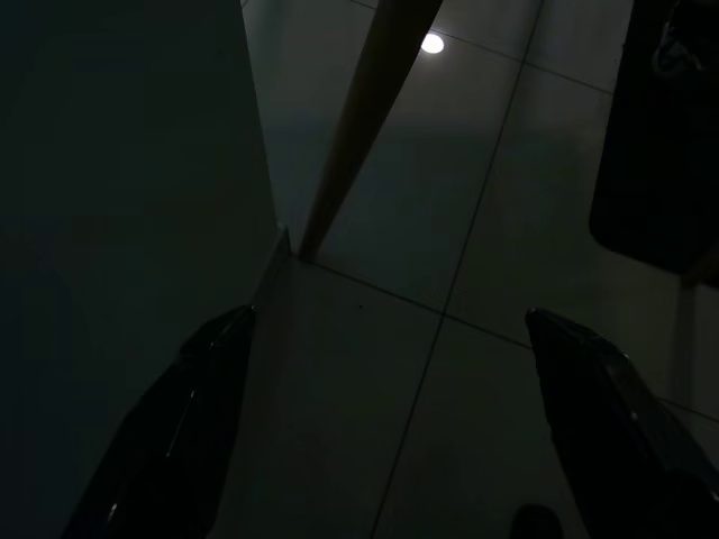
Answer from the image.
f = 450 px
The distance from the camera to the spot at column 701, row 335 is 0.79 m.
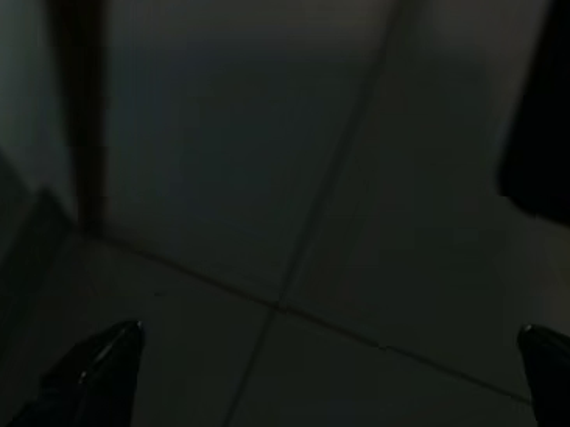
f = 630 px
The distance from the camera to the spot at column 397, row 183 is 0.85 m.
